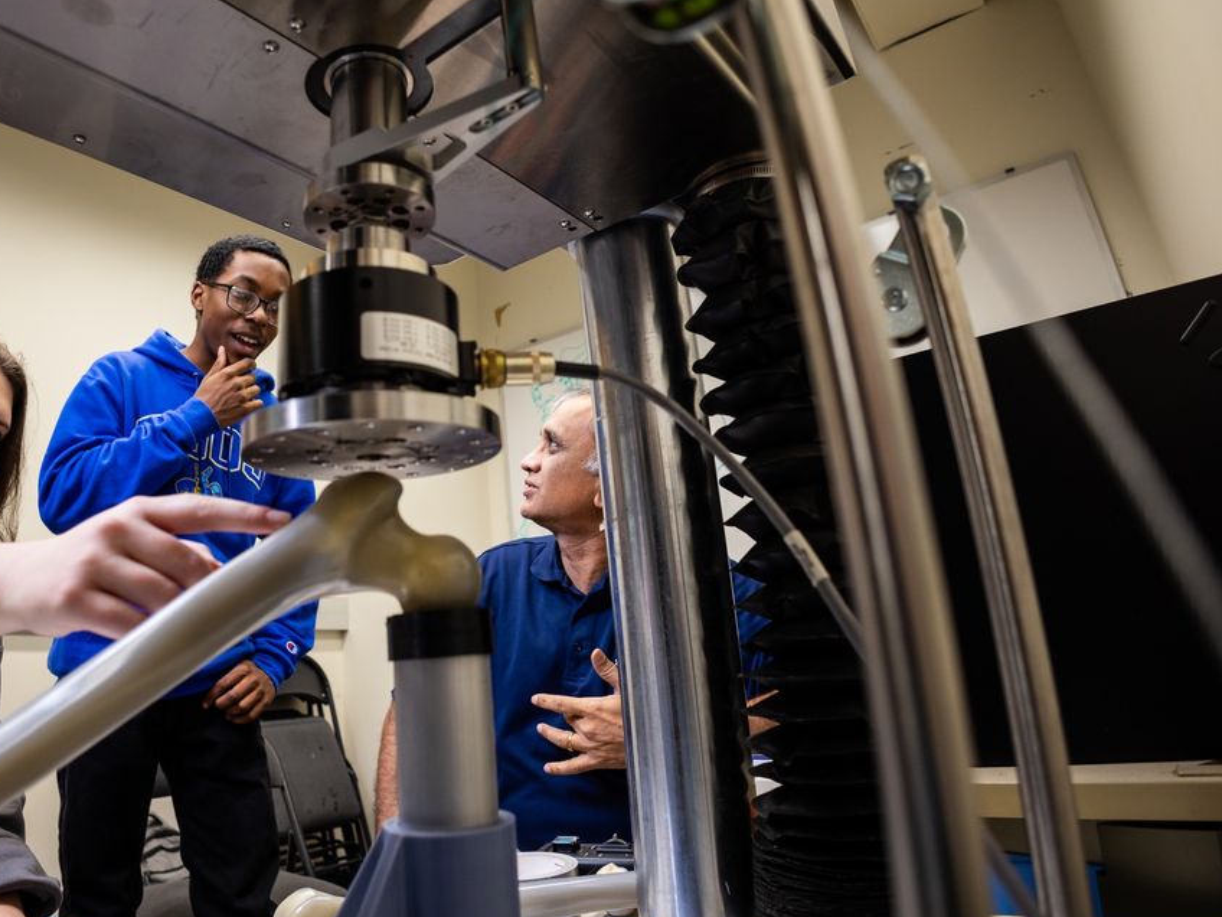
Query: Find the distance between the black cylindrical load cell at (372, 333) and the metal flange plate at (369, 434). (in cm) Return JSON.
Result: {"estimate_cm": 5.7}
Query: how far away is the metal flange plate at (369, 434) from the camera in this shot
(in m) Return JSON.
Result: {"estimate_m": 0.596}
